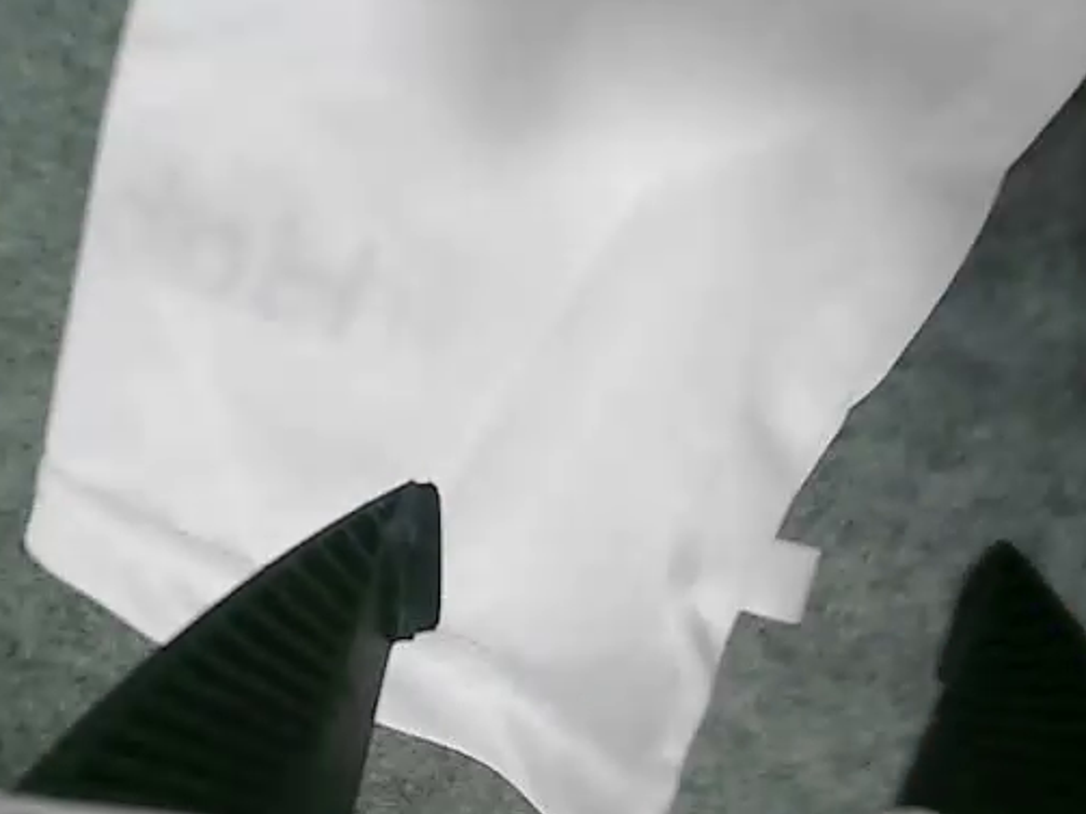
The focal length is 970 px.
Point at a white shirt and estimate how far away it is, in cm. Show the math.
Location: (534, 206)
Edge pixels: (123, 38), (845, 413)
Apparent size = √((845 - 123)² + (413 - 38)²) = 814 px
Real size ≈ 15.4 cm
Depth = focal length × real size / apparent size = 970 × 15.4 / 814 = 18.4 cm
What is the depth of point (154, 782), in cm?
8.0
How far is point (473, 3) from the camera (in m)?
0.173
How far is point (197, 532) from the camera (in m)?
0.214
